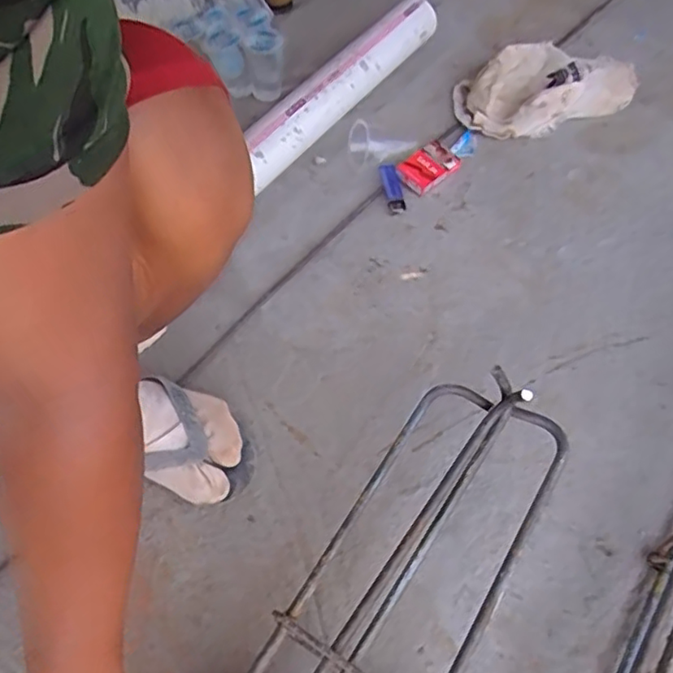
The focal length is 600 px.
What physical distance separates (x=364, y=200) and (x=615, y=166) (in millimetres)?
397

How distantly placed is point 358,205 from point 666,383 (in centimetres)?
47.8

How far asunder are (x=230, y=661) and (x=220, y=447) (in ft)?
0.667

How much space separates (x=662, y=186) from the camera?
0.882m

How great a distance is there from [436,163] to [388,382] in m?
0.394

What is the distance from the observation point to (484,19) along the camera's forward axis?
1354 millimetres

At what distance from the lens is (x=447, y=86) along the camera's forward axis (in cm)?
108.6

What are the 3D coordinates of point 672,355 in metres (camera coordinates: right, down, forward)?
(0.389, 0.022, 0.695)

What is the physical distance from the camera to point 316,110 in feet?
3.164

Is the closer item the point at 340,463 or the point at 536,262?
the point at 340,463

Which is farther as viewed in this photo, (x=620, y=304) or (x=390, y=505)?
(x=620, y=304)

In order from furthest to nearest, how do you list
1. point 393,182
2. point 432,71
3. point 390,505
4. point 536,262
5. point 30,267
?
point 432,71
point 393,182
point 536,262
point 390,505
point 30,267

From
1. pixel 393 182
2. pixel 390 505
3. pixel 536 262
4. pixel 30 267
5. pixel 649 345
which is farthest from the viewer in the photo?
pixel 393 182

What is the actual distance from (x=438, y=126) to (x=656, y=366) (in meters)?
0.545

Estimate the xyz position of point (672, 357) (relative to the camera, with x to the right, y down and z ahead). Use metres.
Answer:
(0.388, 0.024, 0.693)

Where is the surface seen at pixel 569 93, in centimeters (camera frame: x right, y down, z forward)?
(38.8, -40.6, 100.0)

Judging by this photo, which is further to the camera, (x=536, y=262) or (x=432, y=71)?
(x=432, y=71)

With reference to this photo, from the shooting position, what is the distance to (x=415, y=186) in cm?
90.7

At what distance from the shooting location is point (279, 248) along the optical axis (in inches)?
34.33

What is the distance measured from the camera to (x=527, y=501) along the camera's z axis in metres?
0.603

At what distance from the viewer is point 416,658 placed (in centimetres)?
53.5

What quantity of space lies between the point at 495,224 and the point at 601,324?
204 mm

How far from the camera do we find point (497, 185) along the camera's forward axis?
894 mm
